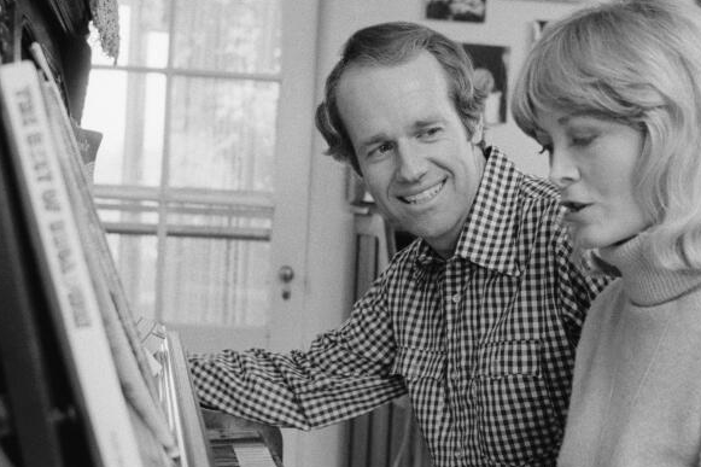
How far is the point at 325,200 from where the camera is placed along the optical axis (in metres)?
4.60

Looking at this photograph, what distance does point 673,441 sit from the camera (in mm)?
1270

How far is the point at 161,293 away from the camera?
4584 millimetres

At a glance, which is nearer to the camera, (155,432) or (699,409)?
(155,432)

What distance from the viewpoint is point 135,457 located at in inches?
31.8

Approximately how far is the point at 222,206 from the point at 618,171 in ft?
11.0

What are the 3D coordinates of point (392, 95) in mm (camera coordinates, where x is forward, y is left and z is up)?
(1802, -66, 211)

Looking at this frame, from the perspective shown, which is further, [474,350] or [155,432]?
[474,350]

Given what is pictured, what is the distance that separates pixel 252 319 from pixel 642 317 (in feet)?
10.9

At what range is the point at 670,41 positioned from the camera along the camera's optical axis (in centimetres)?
133

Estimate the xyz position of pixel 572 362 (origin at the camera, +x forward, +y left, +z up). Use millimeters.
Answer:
(1717, -329, -191)

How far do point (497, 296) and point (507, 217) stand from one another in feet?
0.43

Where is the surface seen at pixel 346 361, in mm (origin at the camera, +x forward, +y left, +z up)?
(2009, 6, -219)

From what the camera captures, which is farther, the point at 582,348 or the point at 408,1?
the point at 408,1

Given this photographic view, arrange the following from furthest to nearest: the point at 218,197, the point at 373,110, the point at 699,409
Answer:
1. the point at 218,197
2. the point at 373,110
3. the point at 699,409

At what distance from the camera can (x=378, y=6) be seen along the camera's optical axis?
4.60 m

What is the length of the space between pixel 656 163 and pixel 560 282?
45cm

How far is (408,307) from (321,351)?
0.64 ft

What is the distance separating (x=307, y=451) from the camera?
4.60 meters

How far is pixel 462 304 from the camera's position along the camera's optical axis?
5.93 feet

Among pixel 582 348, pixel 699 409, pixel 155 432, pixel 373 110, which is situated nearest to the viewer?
pixel 155 432

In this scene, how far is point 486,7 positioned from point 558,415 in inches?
125

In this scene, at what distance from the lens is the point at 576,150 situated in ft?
4.52
